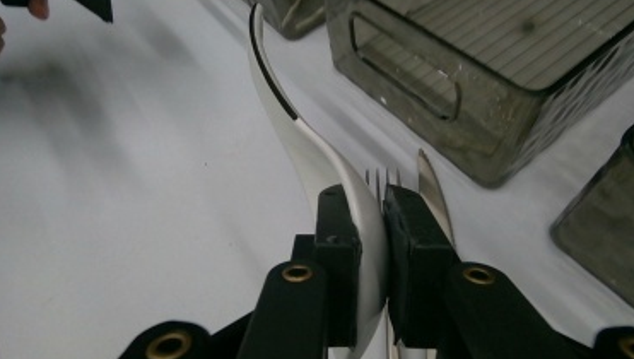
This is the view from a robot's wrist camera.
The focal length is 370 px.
i need the depth for the spot at pixel column 426, row 158
Use centimetres. Digits only.
22.0

Which one is more distant from the lens: the silver metal spoon at column 310, row 142 or the spot at pixel column 354, row 257?
silver metal spoon at column 310, row 142

So how far away from us is the spot at pixel column 598, row 4 in this picture in centimetres? Digits only.
27.1

Say whether the spot at pixel column 226, row 194 sits closer to the lens than the spot at pixel column 525, row 200 does.
No

Please determine how far apart the silver metal spoon at column 310, row 142 and the spot at pixel column 226, row 194 are. Use centimetres. Digits only.
13.5

distance from camera to the spot at pixel column 270, row 166 in centimetres? Digits only.
24.0

